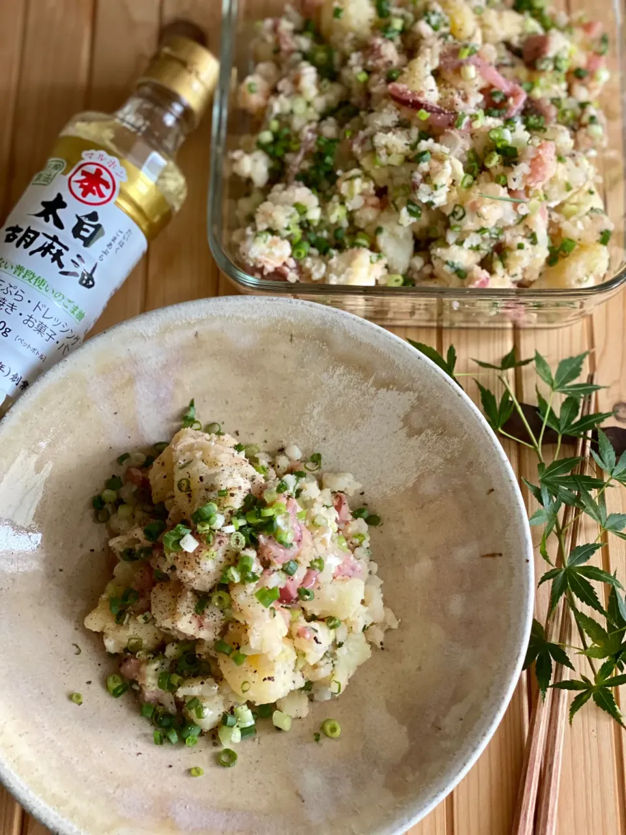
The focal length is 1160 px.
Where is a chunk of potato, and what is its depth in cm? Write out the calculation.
Location: (261, 671)
Endpoints: (218, 655), (303, 685)
Apparent span = sqrt((303 - 218)**2 + (685 - 655)**2) = 90 px
Real span ~ 3.5 cm
Depth = focal length * real span / apparent span = 1160 * 3.5 / 90 = 45.1 cm
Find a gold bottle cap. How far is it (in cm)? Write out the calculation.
Location: (184, 72)
Endpoints: (160, 45), (209, 100)
Apparent span = sqrt((209 - 160)**2 + (100 - 45)**2) = 74 px
Real span ~ 3.3 cm
Depth = focal length * real span / apparent span = 1160 * 3.3 / 74 = 51.7 cm
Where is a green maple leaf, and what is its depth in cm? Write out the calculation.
Location: (578, 578)
Endpoints: (550, 590), (601, 569)
Apparent span = sqrt((601 - 550)**2 + (590 - 569)**2) = 55 px
Real span ~ 2.3 cm
Depth = focal length * real span / apparent span = 1160 * 2.3 / 55 = 48.5 cm
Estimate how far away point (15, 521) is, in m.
0.474
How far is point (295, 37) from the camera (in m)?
0.547
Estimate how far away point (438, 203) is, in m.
0.503
